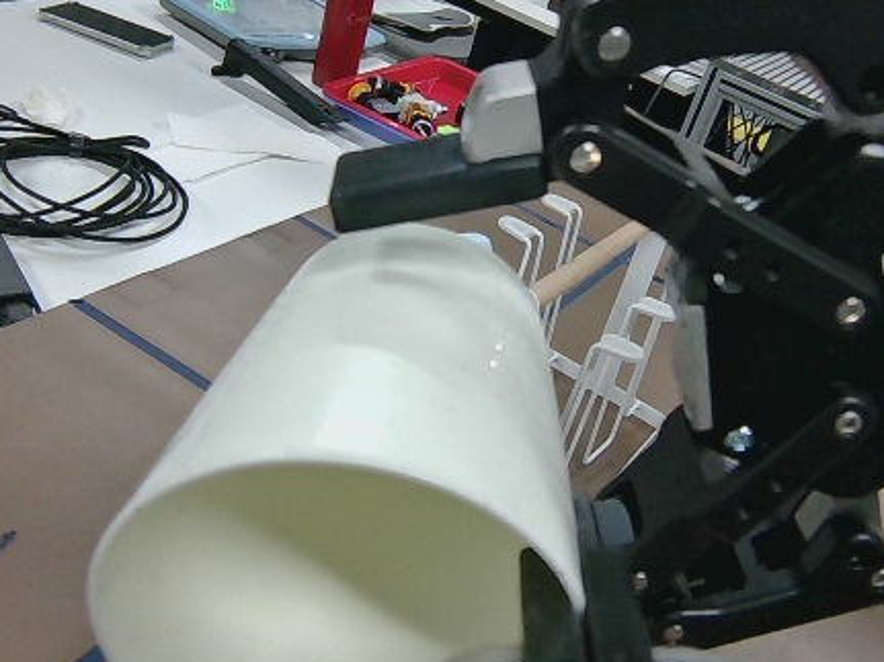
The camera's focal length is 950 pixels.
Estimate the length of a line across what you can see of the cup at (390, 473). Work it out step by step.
Physical size: about 6.7 cm
Endpoints: (113, 521), (562, 445)
Apparent size = sqrt((562 - 113)^2 + (521 - 445)^2) = 455 px
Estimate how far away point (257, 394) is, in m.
0.133
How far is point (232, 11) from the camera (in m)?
1.418
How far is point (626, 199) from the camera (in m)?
0.160
